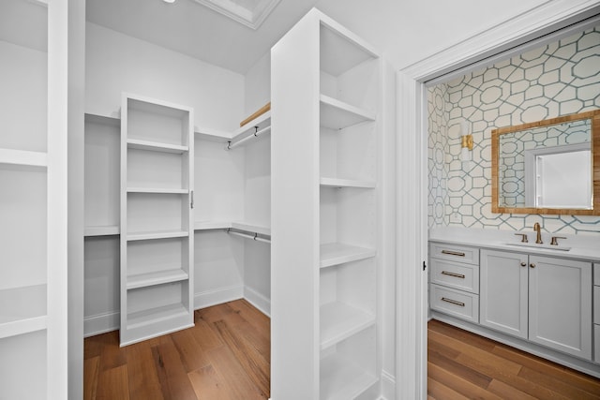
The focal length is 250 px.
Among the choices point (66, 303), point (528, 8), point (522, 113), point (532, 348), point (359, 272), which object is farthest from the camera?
point (522, 113)

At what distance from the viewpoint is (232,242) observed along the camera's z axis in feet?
9.87

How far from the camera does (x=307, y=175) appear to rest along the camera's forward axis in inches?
48.1

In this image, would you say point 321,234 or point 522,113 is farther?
point 522,113

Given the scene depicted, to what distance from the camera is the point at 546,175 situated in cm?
233

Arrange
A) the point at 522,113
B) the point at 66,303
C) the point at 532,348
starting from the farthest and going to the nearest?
1. the point at 522,113
2. the point at 532,348
3. the point at 66,303

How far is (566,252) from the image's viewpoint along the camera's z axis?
1.86 m

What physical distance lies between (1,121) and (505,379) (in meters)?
3.00

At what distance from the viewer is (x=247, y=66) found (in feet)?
9.53

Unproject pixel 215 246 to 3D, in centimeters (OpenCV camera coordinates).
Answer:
(-99, 55, 289)

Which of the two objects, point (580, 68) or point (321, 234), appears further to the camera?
point (580, 68)

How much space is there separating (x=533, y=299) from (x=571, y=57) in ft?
6.81

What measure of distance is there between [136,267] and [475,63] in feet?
10.0

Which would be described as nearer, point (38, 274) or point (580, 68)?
point (38, 274)

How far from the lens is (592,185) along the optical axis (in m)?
2.07

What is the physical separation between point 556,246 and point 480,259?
55cm

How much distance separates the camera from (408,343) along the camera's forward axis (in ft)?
4.71

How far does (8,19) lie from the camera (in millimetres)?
767

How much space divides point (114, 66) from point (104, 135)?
0.66 metres

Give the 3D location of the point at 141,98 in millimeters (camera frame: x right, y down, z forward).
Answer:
(-1375, -876, 2141)

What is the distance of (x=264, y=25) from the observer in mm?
2230

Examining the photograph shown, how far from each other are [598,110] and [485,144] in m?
0.81

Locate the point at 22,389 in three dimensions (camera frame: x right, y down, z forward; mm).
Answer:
(-837, 572, 747)
